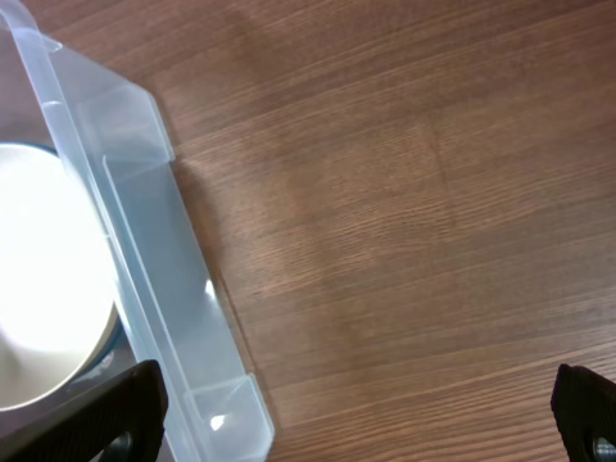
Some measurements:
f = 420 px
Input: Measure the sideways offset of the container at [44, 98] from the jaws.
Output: 183 millimeters left
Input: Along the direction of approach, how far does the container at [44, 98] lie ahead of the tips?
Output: 167 millimeters
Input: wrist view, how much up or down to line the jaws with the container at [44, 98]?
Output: 42 millimeters up
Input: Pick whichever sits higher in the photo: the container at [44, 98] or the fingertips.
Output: the container at [44, 98]
